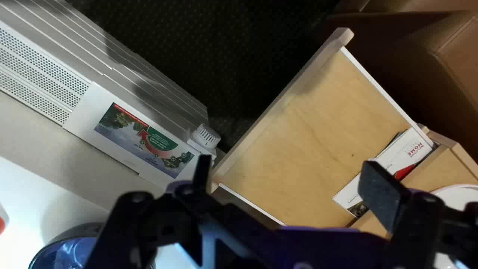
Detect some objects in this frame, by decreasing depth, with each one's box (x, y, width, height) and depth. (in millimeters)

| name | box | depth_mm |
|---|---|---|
| white radiator thermostat | [187, 123, 33, 42] | 638 |
| brown leather sofa | [314, 0, 164, 161] | 557 |
| wooden tray | [212, 28, 214, 199] | 545 |
| white radiator | [0, 0, 215, 185] | 509 |
| blue bowl | [29, 223, 73, 46] | 449 |

